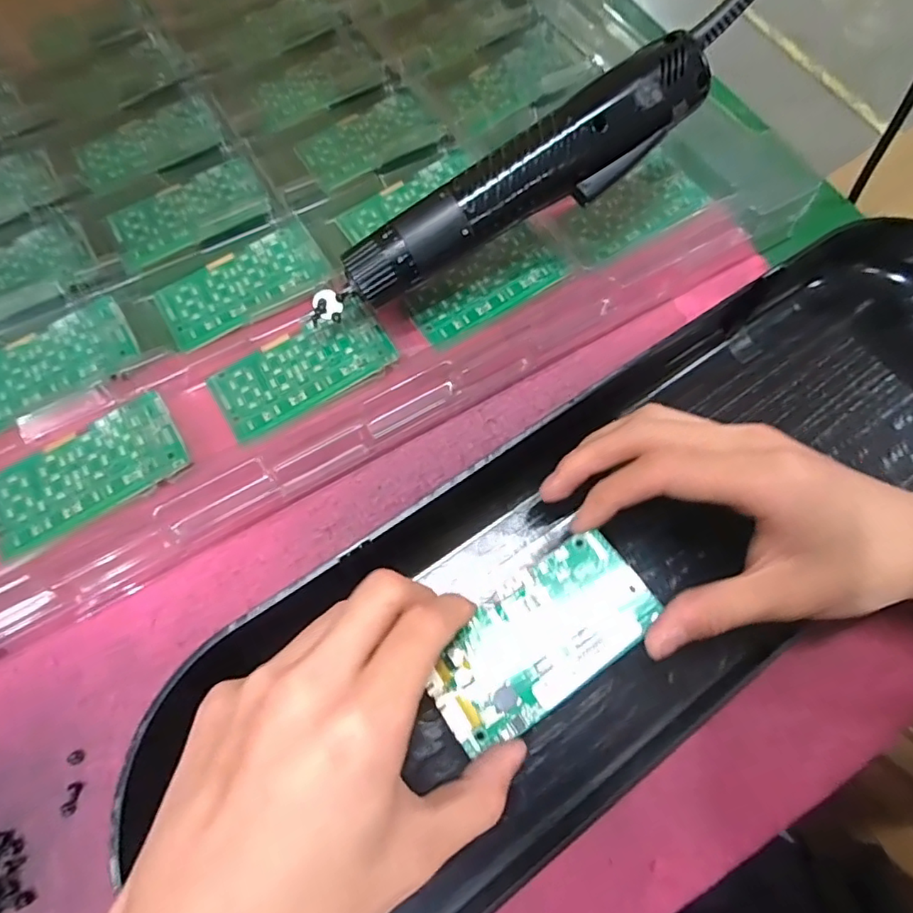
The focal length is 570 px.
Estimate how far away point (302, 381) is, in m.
0.301
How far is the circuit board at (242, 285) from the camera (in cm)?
32.7
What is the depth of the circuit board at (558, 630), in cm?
23.0
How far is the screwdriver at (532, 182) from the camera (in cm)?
28.1
